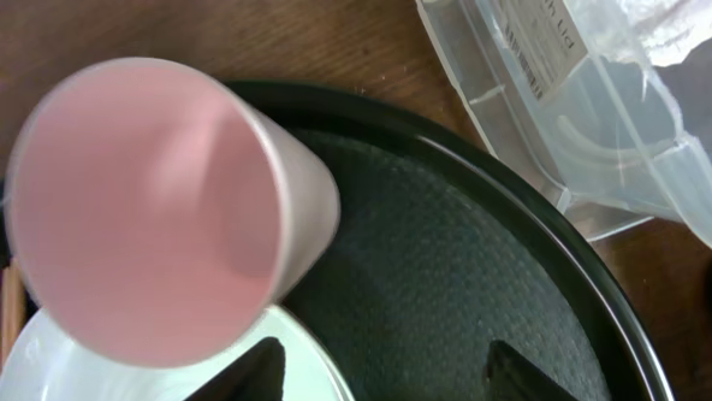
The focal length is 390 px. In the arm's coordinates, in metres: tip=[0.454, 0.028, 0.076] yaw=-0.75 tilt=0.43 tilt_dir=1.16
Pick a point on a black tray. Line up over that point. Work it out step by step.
Black tray: at (455, 269)
Where the gripper would land: (409, 290)
Gap right in the image ≈ 0.019 m
Gap up in the image ≈ 0.010 m
Image right, in the arm's axes = (cos(yaw), sin(yaw)) = (cos(-0.75), sin(-0.75)) = (0.732, -0.682)
Image up, in the arm's axes = (-sin(yaw), cos(yaw)) = (0.682, 0.732)
Move = gap right * image right + gap up * image up = 0.019 * (0.732, -0.682) + 0.010 * (0.682, 0.732) = (0.021, -0.006) m
Target = tip + move = (0.454, 0.028) + (0.021, -0.006) = (0.475, 0.022) m
Length of the move = sqrt(0.021^2 + (-0.006)^2) = 0.022 m
Already lined up (within 0.02 m)? 0.022 >= 0.02, so no
